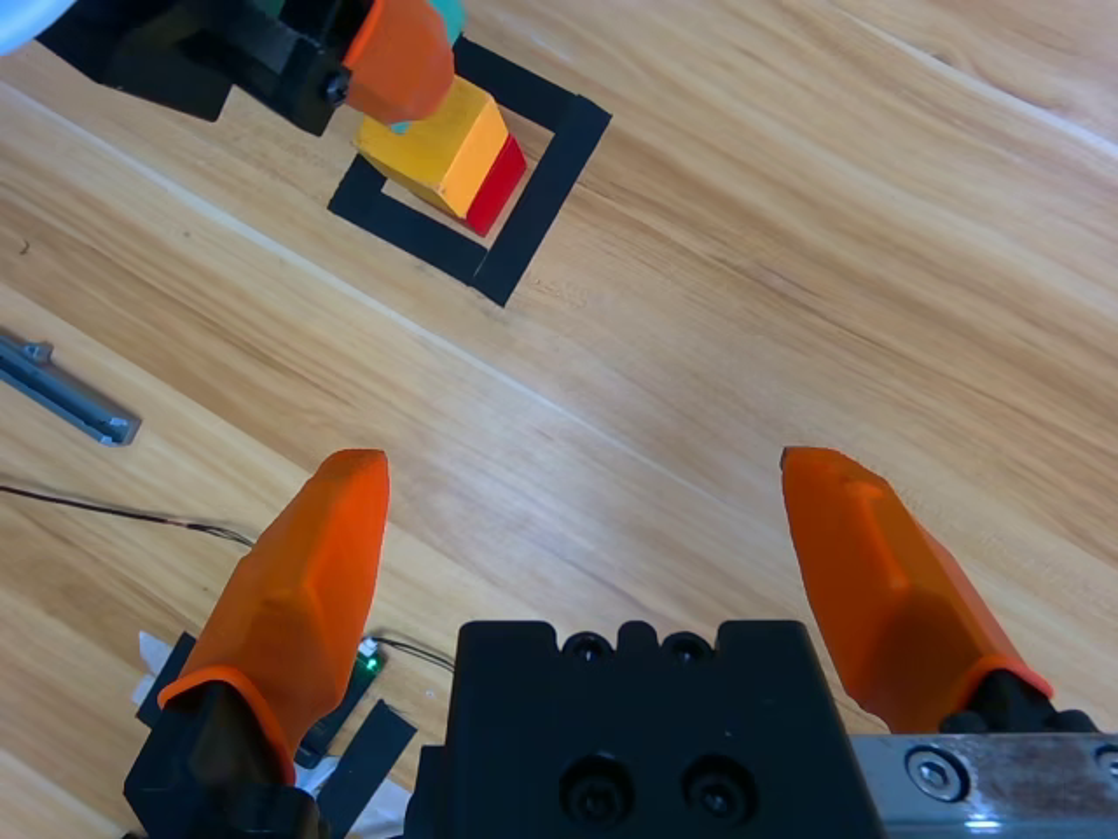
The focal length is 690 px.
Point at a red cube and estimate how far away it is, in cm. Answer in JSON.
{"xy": [502, 180], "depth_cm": 30.1}
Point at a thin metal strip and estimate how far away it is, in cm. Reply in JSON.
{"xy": [69, 395], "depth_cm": 34.1}
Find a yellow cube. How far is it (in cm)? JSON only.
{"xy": [449, 144], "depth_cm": 24.7}
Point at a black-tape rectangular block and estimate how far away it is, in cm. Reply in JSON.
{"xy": [556, 158], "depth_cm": 32.1}
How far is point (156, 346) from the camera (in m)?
0.349
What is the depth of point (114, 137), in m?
0.346
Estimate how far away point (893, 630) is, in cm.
10.7
